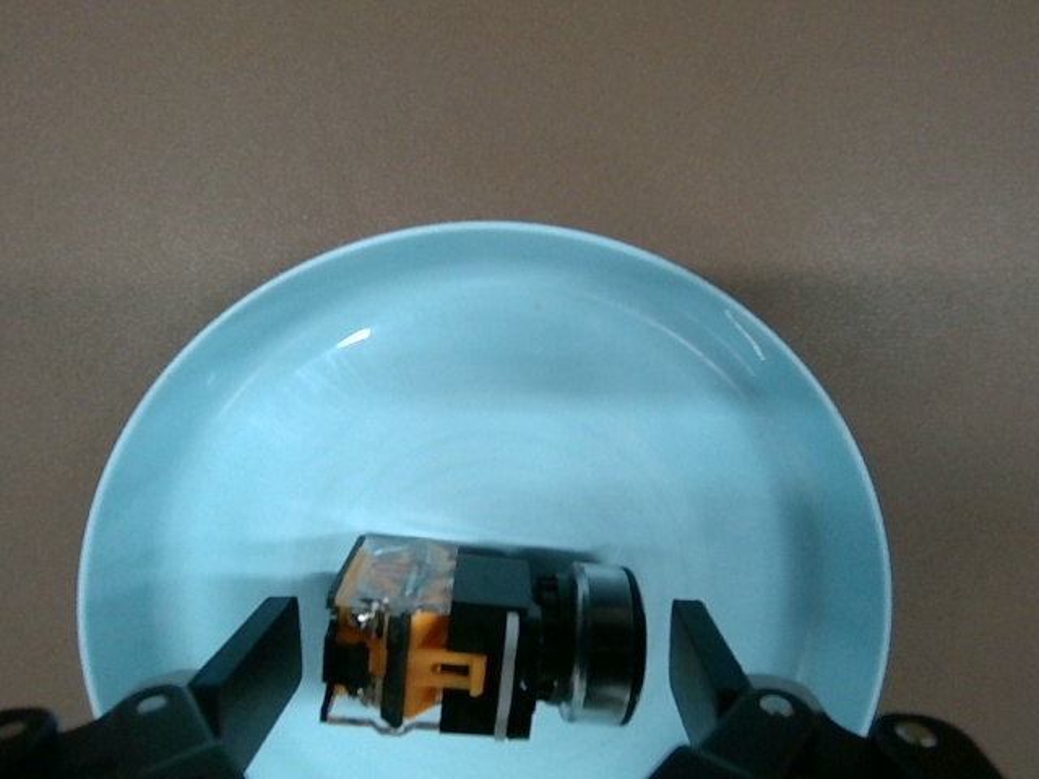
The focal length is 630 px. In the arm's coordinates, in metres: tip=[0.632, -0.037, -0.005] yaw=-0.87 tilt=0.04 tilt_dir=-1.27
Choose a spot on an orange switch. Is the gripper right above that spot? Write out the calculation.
Orange switch: at (478, 641)
Where the gripper would land: (485, 634)
Offset right in the image ≈ 0.000 m
Offset up in the image ≈ 0.016 m
Image right, in the arm's axes = (cos(yaw), sin(yaw)) = (cos(-0.87), sin(-0.87)) = (0.645, -0.764)
Image up, in the arm's axes = (-sin(yaw), cos(yaw)) = (0.764, 0.645)
Move = offset right × image right + offset up × image up = 0.000 × (0.645, -0.764) + 0.016 × (0.764, 0.645) = (0.012, 0.010) m
Goal = tip + move = (0.632, -0.037) + (0.012, 0.010) = (0.644, -0.027) m
Length of the move = √(0.012² + 0.010²) = 0.016 m
Lined up (within 0.02 m)? 0.016 < 0.02, so yes
